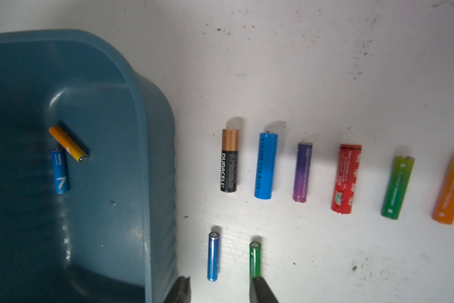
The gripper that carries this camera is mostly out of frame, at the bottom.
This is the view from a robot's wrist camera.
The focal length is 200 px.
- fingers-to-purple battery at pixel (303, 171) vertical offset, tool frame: 23 millimeters up
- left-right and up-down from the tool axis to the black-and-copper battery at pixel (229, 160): 11 millimeters to the right and 28 millimeters up
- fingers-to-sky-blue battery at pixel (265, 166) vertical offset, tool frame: 26 millimeters up
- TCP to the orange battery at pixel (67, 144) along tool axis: 119 millimeters
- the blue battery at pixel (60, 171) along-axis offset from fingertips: 119 millimeters
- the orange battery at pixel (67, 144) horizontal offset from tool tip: 144 millimeters to the left
